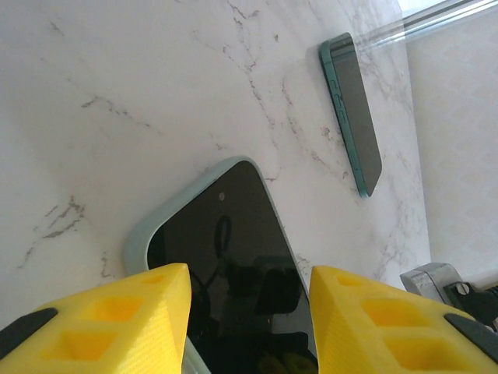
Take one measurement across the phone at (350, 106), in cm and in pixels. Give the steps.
Actual size ≈ 14.4 cm
Endpoints: (334, 39), (372, 192)
Size in pixels = √((372 - 334)² + (192 - 39)²) = 158 px
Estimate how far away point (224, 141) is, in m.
0.145
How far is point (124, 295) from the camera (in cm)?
7.0
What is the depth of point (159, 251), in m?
0.100
